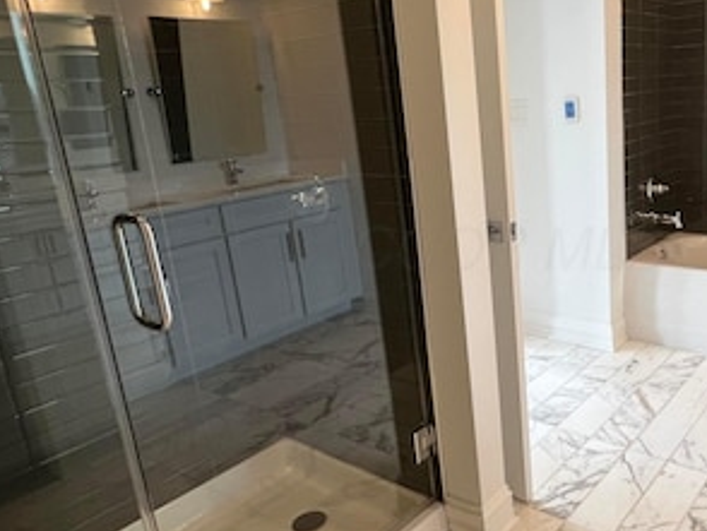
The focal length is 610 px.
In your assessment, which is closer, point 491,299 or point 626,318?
point 491,299

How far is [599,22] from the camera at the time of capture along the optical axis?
2.67m

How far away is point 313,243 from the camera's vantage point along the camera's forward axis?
2338mm

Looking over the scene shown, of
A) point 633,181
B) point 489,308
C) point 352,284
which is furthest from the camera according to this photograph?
point 633,181

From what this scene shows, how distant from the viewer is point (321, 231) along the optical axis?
7.47 ft

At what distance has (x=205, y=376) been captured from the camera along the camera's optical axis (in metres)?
2.38

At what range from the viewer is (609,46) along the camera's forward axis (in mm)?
2695

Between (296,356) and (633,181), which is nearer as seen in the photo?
(296,356)

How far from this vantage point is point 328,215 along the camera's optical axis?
220 centimetres

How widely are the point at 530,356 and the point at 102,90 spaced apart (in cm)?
222

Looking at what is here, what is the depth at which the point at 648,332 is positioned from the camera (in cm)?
302

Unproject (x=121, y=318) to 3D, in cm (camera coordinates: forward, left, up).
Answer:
(230, 71, -17)

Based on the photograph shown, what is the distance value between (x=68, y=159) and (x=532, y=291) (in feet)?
7.46

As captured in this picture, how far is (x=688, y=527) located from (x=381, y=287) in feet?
4.05

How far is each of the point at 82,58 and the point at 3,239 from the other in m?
0.61

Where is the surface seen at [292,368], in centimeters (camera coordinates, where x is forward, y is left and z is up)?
(238, 18, -37)

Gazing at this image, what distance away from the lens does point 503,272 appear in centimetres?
180

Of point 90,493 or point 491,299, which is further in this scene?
point 90,493

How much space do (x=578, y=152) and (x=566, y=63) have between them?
448mm

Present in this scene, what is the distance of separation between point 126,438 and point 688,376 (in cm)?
229

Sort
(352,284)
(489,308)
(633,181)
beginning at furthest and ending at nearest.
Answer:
1. (633,181)
2. (352,284)
3. (489,308)

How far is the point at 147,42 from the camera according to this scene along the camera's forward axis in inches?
89.2

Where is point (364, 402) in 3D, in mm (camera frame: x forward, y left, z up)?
(2148, -66, -462)
